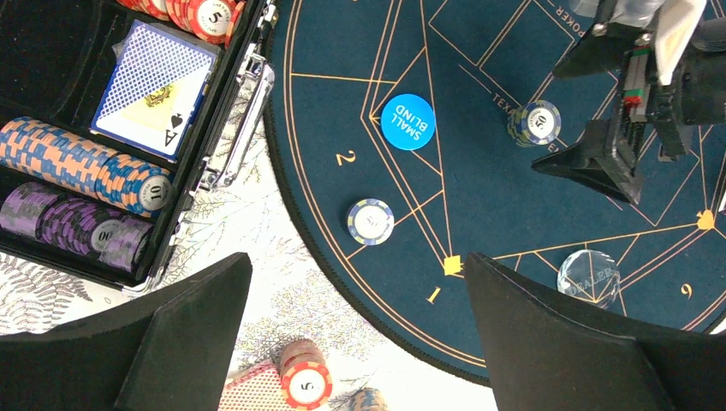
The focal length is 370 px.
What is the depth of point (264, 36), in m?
0.303
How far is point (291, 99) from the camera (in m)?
0.319
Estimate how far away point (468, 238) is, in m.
0.349
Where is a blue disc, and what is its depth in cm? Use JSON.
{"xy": [407, 116], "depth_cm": 33.0}
